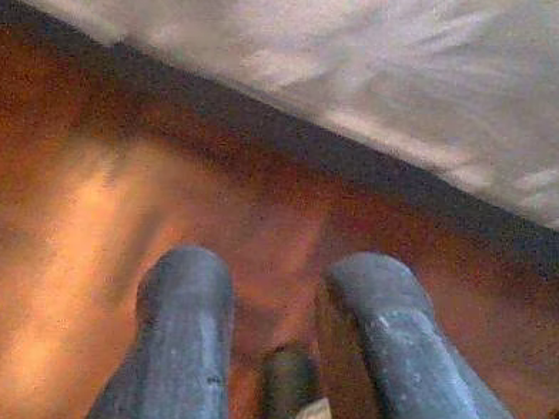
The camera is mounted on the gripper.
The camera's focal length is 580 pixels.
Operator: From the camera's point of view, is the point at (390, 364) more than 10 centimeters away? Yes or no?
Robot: no
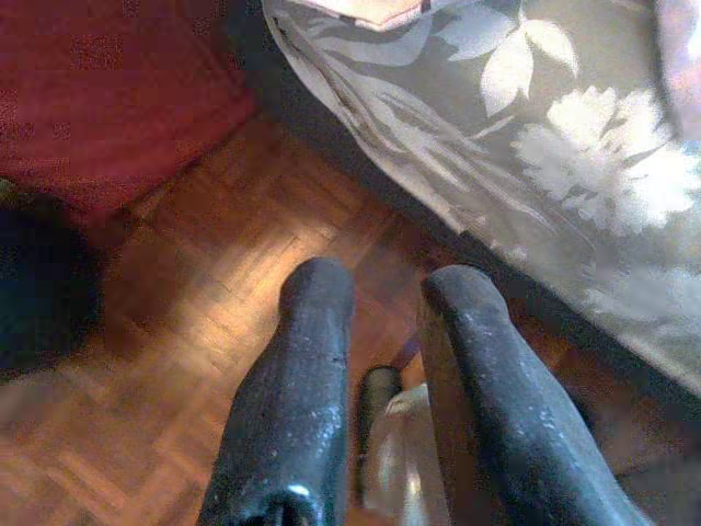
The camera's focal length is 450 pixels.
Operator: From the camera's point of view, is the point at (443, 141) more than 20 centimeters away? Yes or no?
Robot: yes
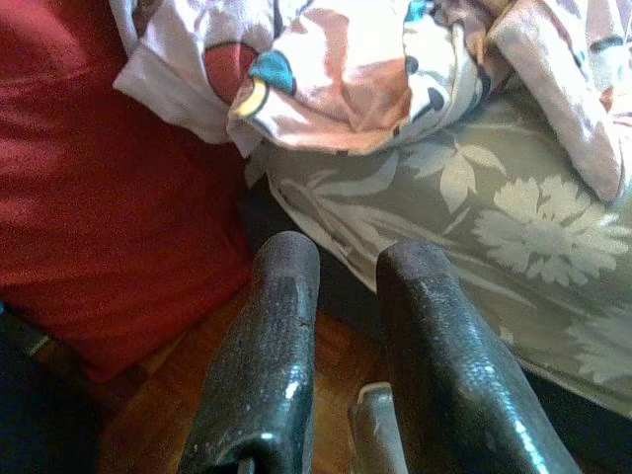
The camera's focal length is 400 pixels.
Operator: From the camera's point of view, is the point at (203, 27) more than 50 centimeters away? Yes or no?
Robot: no
